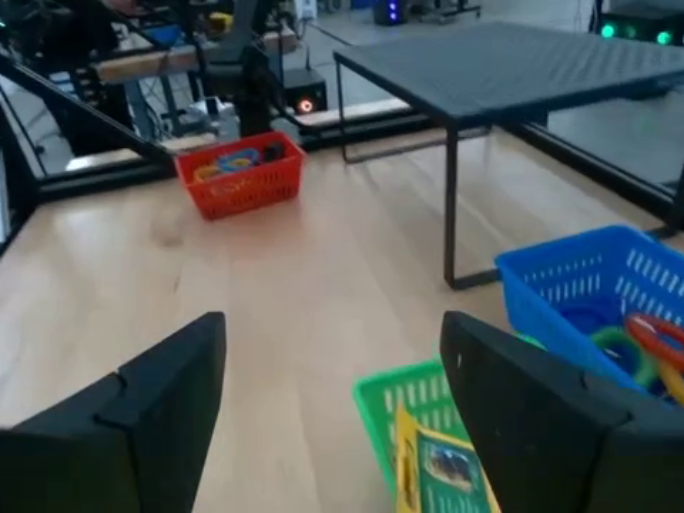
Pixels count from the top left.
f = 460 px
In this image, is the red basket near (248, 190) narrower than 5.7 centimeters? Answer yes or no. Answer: no
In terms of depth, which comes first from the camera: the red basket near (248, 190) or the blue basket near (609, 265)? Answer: blue basket
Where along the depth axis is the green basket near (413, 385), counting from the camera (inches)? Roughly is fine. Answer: 11
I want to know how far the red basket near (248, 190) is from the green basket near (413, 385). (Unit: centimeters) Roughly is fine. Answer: 36
